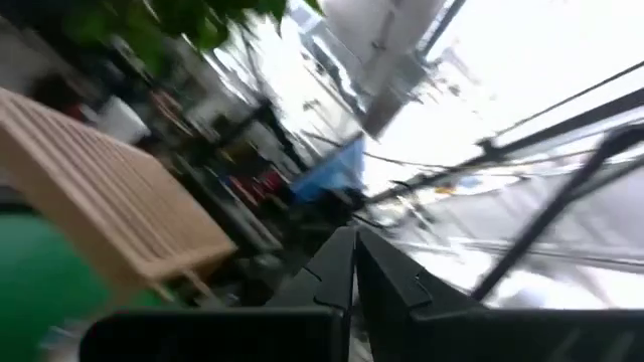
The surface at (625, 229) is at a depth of 2517 millimetres.
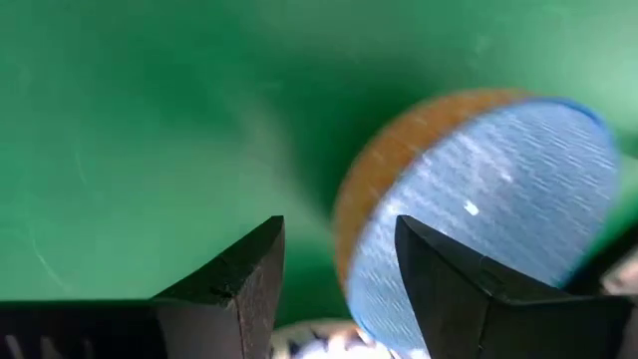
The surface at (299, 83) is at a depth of 141 millimetres.
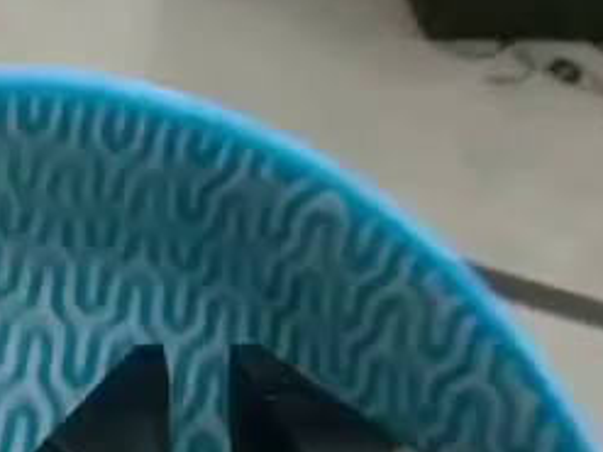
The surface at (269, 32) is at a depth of 2253 millimetres.
